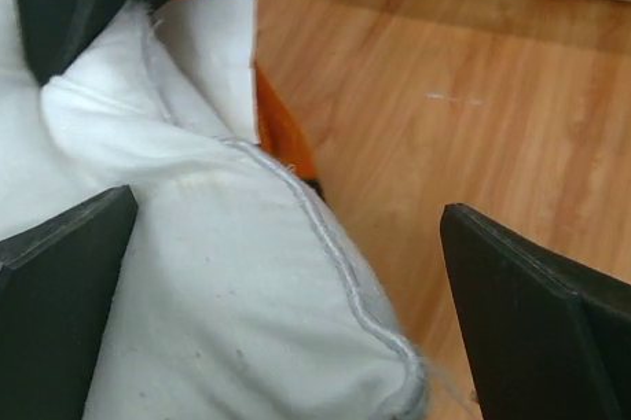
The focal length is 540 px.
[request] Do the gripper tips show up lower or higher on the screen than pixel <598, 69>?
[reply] lower
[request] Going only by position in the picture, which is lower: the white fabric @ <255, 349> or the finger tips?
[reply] the white fabric @ <255, 349>
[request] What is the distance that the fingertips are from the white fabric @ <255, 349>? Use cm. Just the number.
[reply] 4.2
